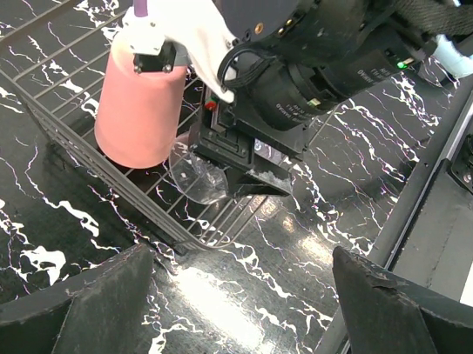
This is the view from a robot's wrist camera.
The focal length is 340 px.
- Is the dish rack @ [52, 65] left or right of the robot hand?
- left
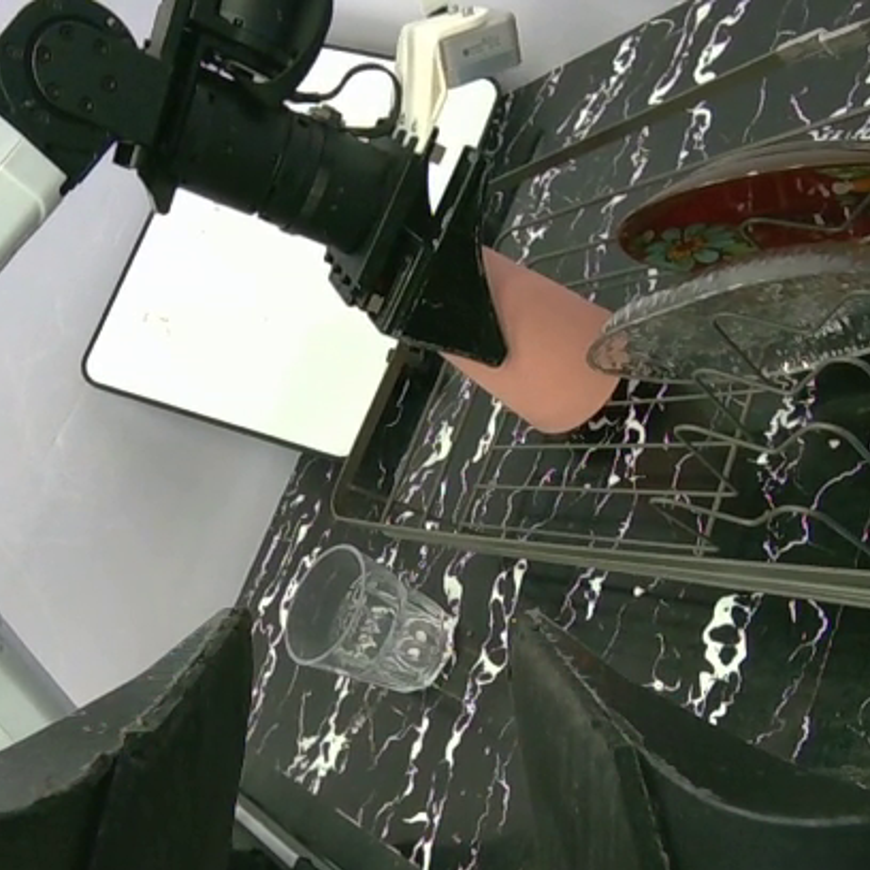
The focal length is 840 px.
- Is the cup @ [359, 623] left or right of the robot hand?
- left
